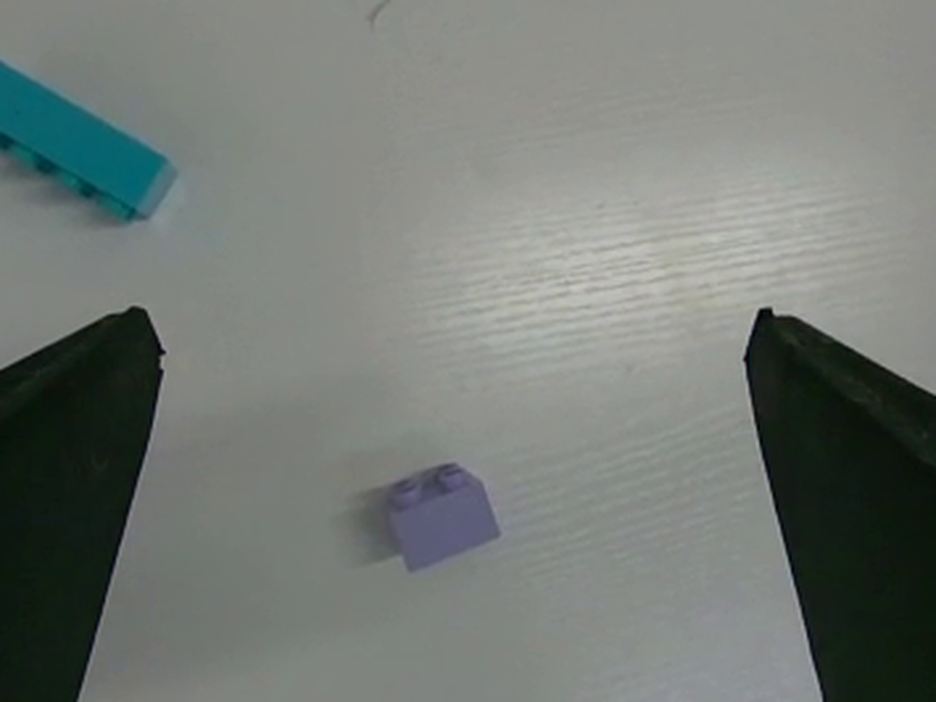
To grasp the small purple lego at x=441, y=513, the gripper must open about 31 mm.
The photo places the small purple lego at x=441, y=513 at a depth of 332 mm.
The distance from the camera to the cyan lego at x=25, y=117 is 323 mm.
